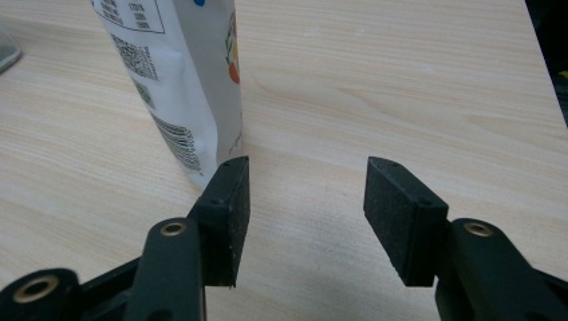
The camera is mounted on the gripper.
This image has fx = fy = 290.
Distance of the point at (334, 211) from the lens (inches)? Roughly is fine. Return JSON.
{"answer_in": 6}
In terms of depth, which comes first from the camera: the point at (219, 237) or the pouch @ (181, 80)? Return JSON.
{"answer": "point at (219, 237)"}
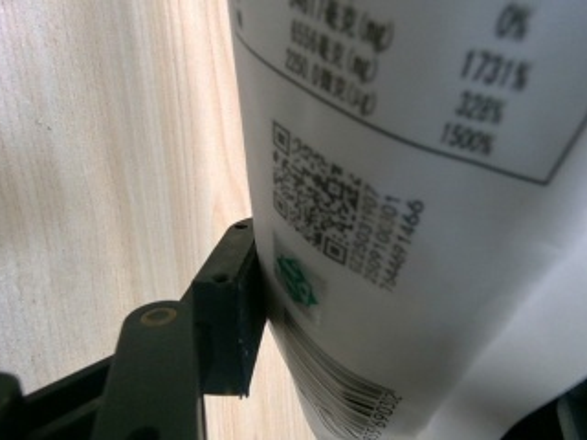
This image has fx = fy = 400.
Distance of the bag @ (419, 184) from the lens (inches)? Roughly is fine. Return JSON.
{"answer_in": 2}
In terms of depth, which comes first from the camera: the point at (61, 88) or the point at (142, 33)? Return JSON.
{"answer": "point at (61, 88)"}
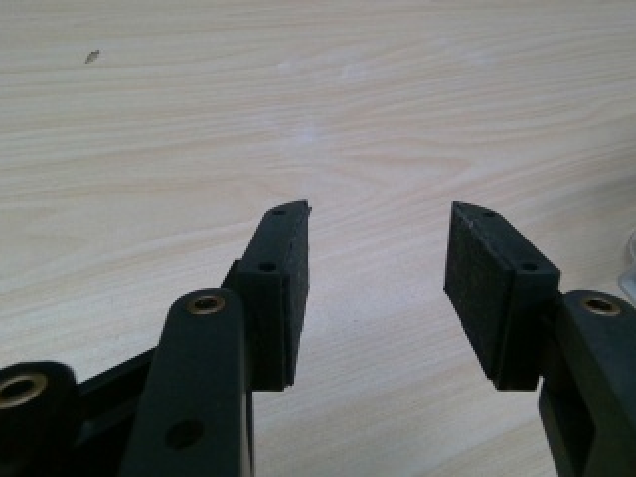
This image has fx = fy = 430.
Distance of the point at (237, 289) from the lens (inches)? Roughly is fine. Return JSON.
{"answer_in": 3}
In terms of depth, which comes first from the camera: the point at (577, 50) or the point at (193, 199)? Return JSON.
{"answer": "point at (193, 199)"}
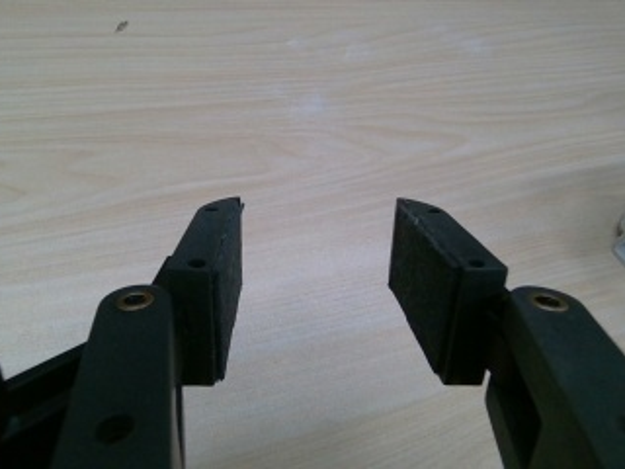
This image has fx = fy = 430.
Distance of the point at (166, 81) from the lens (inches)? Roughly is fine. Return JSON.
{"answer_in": 10}
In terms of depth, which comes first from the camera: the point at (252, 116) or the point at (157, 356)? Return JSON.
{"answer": "point at (157, 356)"}
